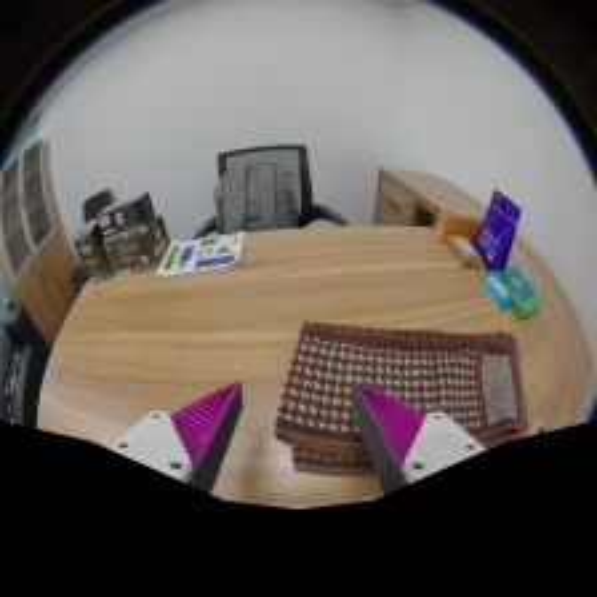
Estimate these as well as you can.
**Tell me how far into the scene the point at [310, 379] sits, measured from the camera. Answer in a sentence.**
It's 25 cm away.

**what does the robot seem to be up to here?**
probably folding a cloth

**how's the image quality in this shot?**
a bit blurry, with fisheye distortion

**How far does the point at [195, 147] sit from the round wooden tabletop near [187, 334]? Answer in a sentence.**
It's about 141 cm.

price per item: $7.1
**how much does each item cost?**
each item costs $7.1.

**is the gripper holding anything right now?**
no, its jaws are open and don't seem to be gripping anything.

